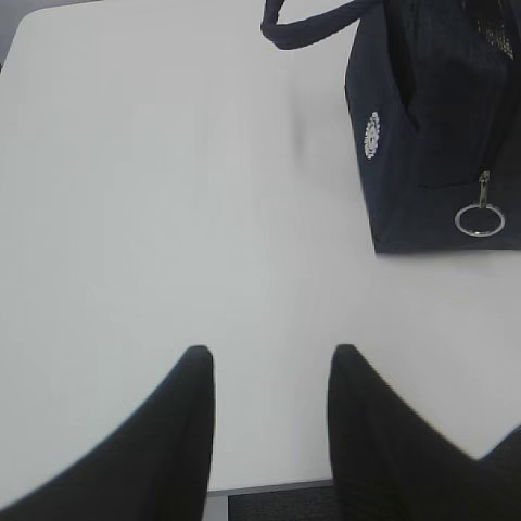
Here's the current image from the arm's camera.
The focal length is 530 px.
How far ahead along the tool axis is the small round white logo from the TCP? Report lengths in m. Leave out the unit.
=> 0.265
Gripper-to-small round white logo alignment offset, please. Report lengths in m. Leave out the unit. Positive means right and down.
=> [0.068, -0.015]
